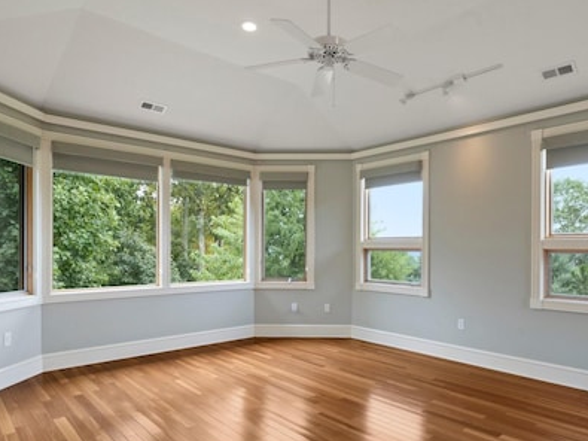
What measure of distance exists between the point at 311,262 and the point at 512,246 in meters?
2.68

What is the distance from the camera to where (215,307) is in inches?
223

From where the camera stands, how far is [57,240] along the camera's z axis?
4672 millimetres

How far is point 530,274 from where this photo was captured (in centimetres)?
409

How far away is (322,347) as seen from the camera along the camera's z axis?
208 inches

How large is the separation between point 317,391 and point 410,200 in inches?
111

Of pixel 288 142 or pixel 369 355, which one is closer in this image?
pixel 369 355

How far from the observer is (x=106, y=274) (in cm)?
498

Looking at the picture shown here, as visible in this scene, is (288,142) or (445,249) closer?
(445,249)

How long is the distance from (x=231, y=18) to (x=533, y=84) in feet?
9.14

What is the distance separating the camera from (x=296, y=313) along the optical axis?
5955mm

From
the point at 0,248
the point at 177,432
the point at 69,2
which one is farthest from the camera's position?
the point at 0,248

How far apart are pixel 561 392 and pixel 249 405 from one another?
111 inches

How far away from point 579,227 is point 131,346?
4971mm

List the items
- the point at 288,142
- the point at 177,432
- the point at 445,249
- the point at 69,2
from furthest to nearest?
the point at 288,142, the point at 445,249, the point at 69,2, the point at 177,432

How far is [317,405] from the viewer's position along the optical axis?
132 inches

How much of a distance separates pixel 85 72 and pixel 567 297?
5.08m

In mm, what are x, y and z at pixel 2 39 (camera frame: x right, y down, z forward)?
(-2202, -1359, 3527)

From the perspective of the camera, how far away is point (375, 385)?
384cm

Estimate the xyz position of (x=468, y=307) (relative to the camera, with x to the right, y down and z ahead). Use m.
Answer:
(2.00, 1.00, 4.60)

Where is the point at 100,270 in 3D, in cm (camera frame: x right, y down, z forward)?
(-217, 59, 494)

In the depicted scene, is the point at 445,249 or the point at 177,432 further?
the point at 445,249

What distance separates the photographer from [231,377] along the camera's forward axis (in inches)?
163
